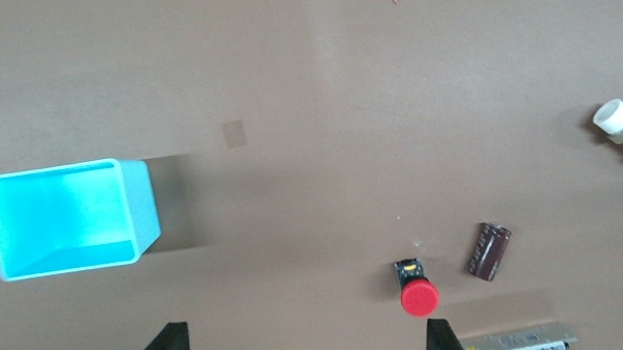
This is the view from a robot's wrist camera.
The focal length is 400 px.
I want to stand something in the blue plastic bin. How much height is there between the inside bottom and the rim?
approx. 6.7 centimetres
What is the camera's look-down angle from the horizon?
approx. 82°
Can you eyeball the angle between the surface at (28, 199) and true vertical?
approx. 3°
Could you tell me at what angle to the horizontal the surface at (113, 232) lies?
approx. 1°
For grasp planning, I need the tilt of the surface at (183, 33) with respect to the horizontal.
approx. 0°
